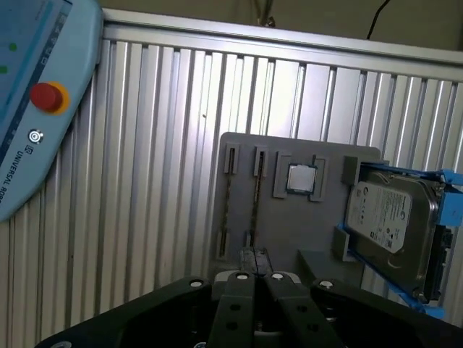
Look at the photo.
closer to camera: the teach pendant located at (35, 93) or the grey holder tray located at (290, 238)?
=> Pretty sure it's the teach pendant.
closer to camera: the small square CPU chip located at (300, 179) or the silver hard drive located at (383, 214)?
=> Pretty sure it's the silver hard drive.
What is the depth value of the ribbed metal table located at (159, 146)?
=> It's about 36.8 centimeters away.
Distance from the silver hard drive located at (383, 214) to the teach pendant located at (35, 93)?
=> Around 39.0 centimeters.
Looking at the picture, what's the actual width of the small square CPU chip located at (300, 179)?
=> I'd estimate 3.3 centimeters.
